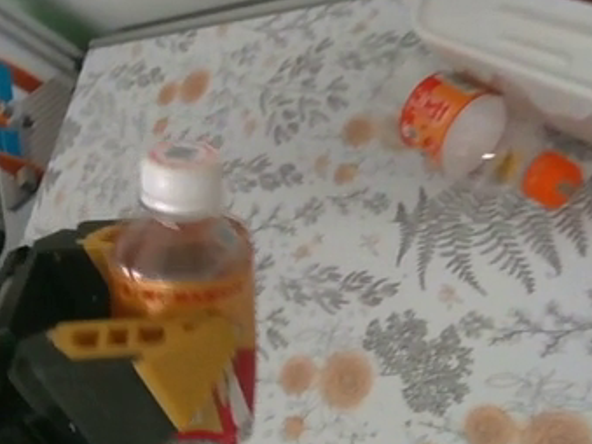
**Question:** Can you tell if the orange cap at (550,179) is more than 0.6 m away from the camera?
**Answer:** No

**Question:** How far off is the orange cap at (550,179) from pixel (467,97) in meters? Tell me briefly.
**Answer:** The straight-line distance between pixel (467,97) and the orange cap at (550,179) is 0.075 m.

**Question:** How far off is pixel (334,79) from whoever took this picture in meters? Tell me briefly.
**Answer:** Pixel (334,79) appears at a camera distance of 0.595 m.

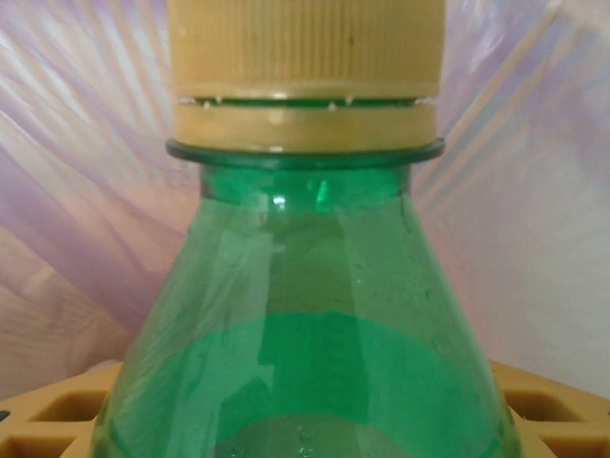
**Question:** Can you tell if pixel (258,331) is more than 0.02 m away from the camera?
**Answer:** Yes

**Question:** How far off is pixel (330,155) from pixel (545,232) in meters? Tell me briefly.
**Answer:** The straight-line distance between pixel (545,232) and pixel (330,155) is 0.302 m.

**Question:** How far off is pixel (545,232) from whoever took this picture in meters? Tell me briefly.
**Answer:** Pixel (545,232) appears at a camera distance of 0.304 m.

